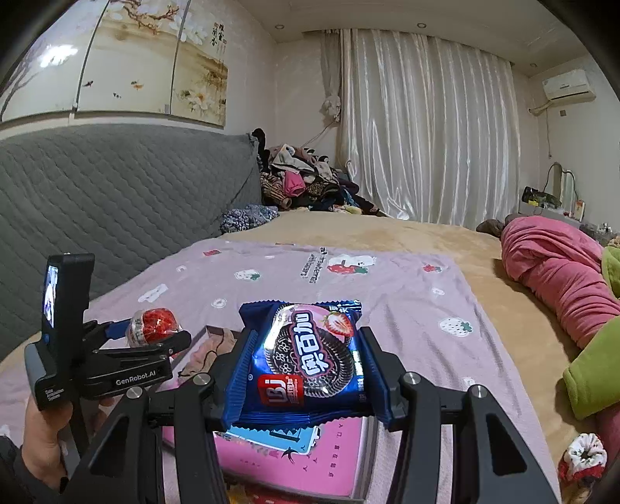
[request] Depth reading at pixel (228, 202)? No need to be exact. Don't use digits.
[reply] One hundred twenty-four centimetres
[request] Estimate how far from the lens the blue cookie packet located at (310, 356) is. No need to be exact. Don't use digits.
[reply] Ten centimetres
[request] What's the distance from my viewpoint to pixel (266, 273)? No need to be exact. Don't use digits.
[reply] Sixty-four centimetres
